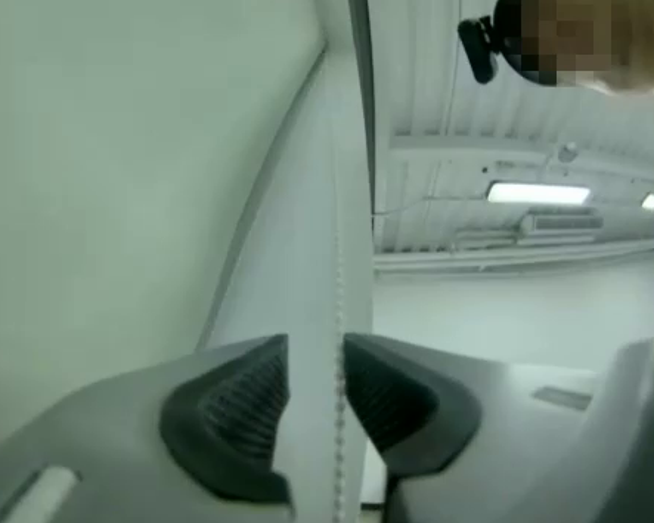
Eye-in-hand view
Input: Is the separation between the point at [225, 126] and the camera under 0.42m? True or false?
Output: true
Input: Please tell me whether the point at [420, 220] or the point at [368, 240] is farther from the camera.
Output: the point at [420, 220]
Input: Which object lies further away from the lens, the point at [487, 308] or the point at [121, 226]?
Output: the point at [487, 308]
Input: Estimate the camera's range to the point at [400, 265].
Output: 2.30m
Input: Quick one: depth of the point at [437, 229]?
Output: 2.28m
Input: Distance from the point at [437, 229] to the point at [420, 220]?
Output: 0.27m
